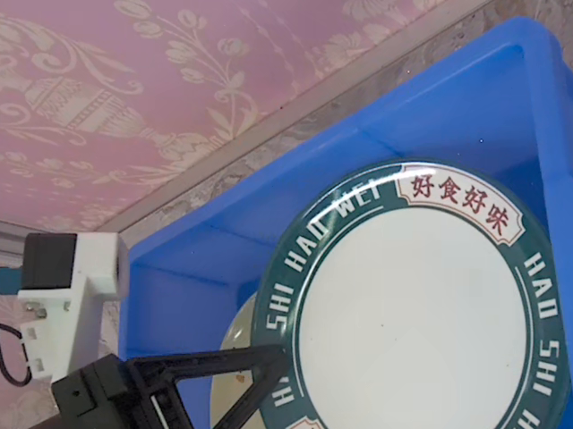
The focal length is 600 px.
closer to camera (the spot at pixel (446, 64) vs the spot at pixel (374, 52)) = The spot at pixel (446, 64)
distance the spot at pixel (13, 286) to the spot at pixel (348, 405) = 18.5 centimeters
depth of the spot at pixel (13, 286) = 35.1 centimeters
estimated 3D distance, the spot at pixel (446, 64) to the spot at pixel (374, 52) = 22.2 centimeters
